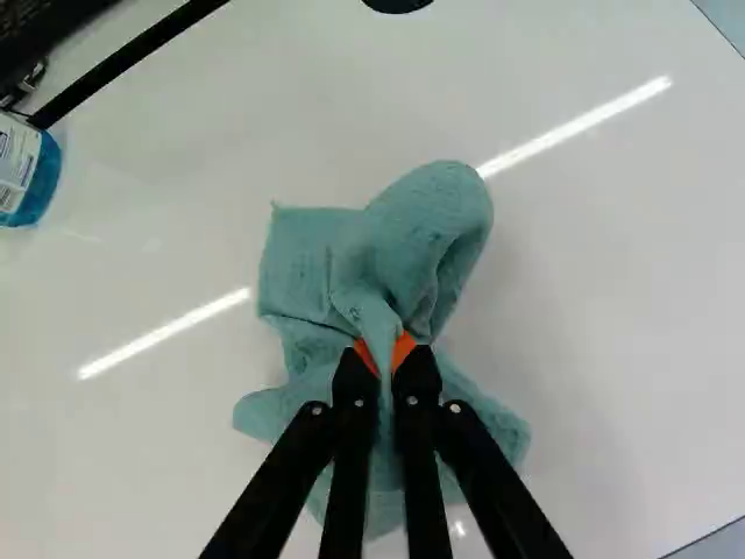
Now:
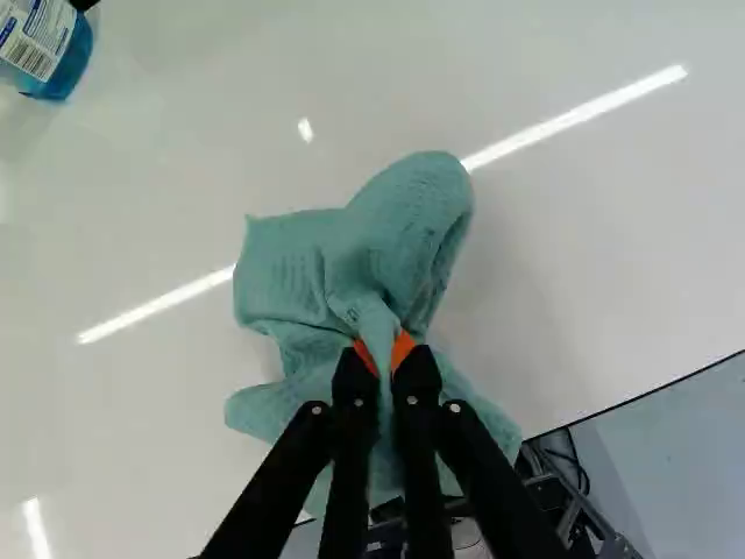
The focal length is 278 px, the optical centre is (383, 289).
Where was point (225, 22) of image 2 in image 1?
[196, 152]
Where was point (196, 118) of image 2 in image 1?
[170, 256]
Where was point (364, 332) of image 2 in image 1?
moved
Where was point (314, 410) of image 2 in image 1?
on the gripper
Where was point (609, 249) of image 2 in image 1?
[600, 418]
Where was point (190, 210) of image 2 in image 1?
[167, 357]
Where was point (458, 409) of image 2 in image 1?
on the gripper
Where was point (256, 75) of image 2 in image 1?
[231, 212]
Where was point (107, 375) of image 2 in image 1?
[95, 528]
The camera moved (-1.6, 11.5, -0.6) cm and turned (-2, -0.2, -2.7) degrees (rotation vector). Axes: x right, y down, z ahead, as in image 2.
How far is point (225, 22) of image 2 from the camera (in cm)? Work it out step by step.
Same point in image 1: (196, 152)
Lens distortion: too large to triangulate
Estimated depth ~ 26.9 cm
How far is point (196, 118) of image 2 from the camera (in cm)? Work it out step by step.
Same point in image 1: (170, 256)
Lens distortion: small
Corrected for the turn = (170, 256) rotated by (2, 0.2, 2.7) degrees = (172, 236)
Parallax in y = 236 - 118 = 118 px
Pixels from centre = 236 - 289 = -53 px
Depth = (focal length * move down - pixels from centre * move ahead) / parallax = (278 * 11.5 - (-53) * (-0.6)) / 118 = (3197 - 31.8) / 118 = 3165.2 / 118 = 26.8 cm
